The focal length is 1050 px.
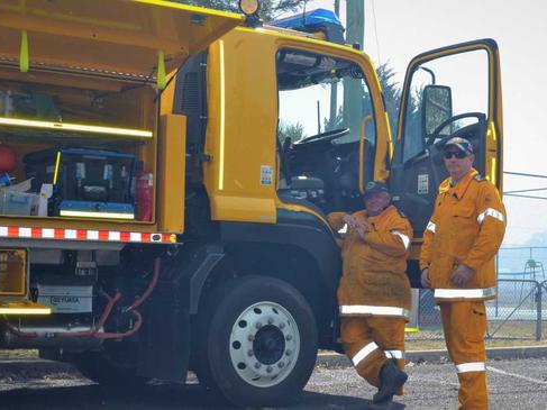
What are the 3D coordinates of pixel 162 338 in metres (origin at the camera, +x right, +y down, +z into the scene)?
(-0.82, 0.98, 7.77)

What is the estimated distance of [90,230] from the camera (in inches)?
283

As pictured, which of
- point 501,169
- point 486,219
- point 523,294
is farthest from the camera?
point 523,294

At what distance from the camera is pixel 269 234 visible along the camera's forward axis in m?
7.97

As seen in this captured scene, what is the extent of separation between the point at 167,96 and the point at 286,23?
155cm

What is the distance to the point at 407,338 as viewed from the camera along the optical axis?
14.6m

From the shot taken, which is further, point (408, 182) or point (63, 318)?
point (408, 182)

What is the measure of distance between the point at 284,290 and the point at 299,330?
1.08ft

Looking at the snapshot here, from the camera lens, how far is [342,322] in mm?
8402

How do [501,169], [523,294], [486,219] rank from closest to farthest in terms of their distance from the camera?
1. [486,219]
2. [501,169]
3. [523,294]

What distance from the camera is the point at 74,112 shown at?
812 centimetres

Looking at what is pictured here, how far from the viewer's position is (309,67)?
29.2 ft

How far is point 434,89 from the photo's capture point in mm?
8655

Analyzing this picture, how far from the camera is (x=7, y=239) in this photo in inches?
270

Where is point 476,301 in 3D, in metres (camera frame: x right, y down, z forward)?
(1.39, 0.66, 7.17)

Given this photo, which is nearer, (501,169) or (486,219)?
(486,219)

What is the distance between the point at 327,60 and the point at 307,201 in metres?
1.25

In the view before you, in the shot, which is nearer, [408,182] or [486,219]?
[486,219]

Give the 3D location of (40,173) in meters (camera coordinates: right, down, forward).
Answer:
(-1.67, -0.23, 7.64)

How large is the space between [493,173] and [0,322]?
13.0ft

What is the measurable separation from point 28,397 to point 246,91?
2.95 m

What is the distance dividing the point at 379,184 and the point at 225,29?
1936 millimetres

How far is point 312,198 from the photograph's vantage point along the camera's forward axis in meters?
8.85
